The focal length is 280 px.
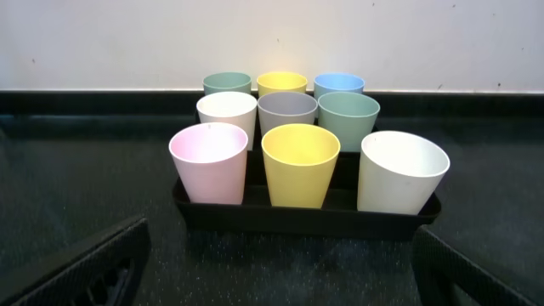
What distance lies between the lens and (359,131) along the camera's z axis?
0.330 meters

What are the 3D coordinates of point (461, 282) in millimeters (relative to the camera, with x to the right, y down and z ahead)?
(52, 34, 72)

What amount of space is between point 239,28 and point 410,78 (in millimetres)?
301

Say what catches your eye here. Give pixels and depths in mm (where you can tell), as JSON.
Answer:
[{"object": "tray", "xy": [307, 218], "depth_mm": 269}, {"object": "yellow cup", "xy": [299, 163]}, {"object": "pink cup", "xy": [209, 161]}, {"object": "white cup", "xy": [401, 170]}]

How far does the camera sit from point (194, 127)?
0.304 meters

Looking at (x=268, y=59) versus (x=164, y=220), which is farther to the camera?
(x=268, y=59)

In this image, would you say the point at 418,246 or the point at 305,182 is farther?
the point at 305,182

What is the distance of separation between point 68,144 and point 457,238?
1.825 ft

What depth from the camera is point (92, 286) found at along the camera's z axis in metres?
0.069

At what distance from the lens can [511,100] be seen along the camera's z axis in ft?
1.532

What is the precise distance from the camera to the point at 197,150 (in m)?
0.309

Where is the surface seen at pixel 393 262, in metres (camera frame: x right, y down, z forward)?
(0.121, 0.103, 0.260)

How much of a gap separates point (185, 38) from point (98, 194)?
28.4 cm

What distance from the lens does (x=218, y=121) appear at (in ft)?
1.084

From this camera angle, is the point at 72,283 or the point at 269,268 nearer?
the point at 72,283

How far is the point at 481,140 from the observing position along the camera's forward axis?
435 mm

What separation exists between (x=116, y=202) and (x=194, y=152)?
121 millimetres

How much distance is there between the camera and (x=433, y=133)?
45.5 cm
